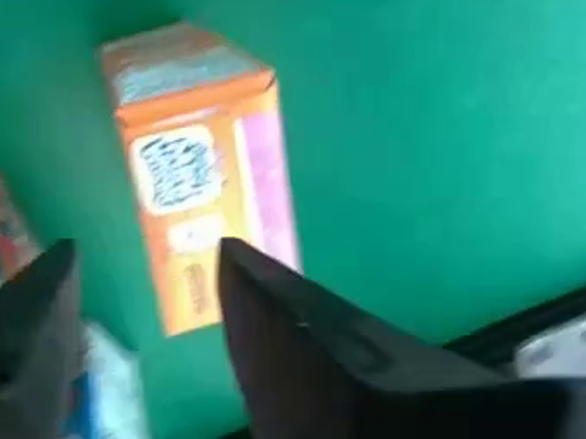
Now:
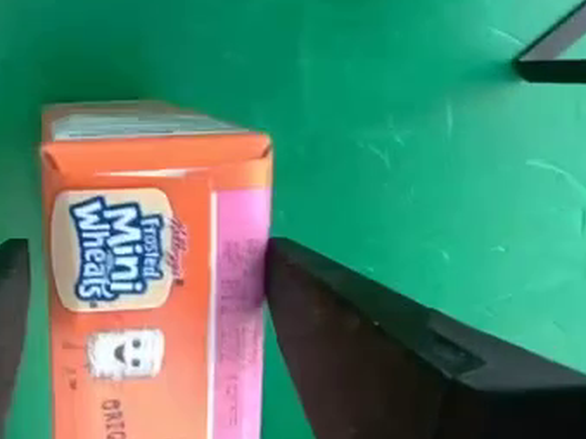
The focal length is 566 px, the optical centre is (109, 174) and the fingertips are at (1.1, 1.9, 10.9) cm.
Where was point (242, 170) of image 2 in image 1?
[254, 102]
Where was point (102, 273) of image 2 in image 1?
[170, 188]
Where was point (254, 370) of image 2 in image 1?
[285, 229]
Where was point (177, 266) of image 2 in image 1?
[221, 173]
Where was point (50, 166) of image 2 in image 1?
[122, 125]
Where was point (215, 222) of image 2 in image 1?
[242, 139]
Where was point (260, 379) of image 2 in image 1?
[290, 234]
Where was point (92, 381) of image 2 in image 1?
[175, 255]
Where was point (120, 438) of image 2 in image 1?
[200, 288]
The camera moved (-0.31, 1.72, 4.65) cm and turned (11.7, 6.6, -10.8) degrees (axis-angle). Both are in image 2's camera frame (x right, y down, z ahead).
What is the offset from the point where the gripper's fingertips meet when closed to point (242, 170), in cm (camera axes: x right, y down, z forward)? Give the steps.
In image 1: (254, 102)
Lens distortion: small
With the camera's turn undone = (254, 102) rotated by (-11.7, -6.6, 10.8) degrees = (186, 240)
Disparity in y = 240 - 170 = 70 px
Pixels from centre = 240 - 174 = 66 px
Depth = (focal length * move down - pixels from centre * move ahead) / disparity = (566 * 1.72 - 66 * 4.65) / 70 = (973.52 - 306.9) / 70 = 666.62 / 70 = 9.5 cm
Right of the camera = (x - centre x) * depth / focal length = (242 - 109) * 9.5 / 566 = 2.2 cm
Down from the camera = (y - centre y) * depth / focal length = (170 - 174) * 9.5 / 566 = -0.1 cm
From the fingertips = (right, down, depth) - fingertips = (2.2, -0.1, 9.5) - (1.1, 1.9, 10.9) = (1.1, -2.0, -1.4) cm
Between the fingers? no
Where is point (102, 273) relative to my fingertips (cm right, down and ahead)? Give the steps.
In image 1: (170, 188)
Lens distortion: small
With the camera's turn undone = (170, 188) rotated by (-11.7, -6.6, 10.8) degrees = (91, 310)
Disparity in y = 310 - 273 = 37 px
Pixels from centre = 310 - 174 = 136 px
Depth = (focal length * move down - pixels from centre * move ahead) / disparity = (566 * 1.72 - 136 * 4.65) / 37 = (973.52 - 632.4) / 37 = 341.12 / 37 = 9.2 cm
Right of the camera = (x - centre x) * depth / focal length = (102 - 109) * 9.2 / 566 = -0.1 cm
Down from the camera = (y - centre y) * depth / focal length = (273 - 174) * 9.2 / 566 = 1.6 cm
From the fingertips = (right, down, depth) - fingertips = (-0.1, 1.6, 9.2) - (1.1, 1.9, 10.9) = (-1.2, -0.3, -1.7) cm
Between the fingers? yes
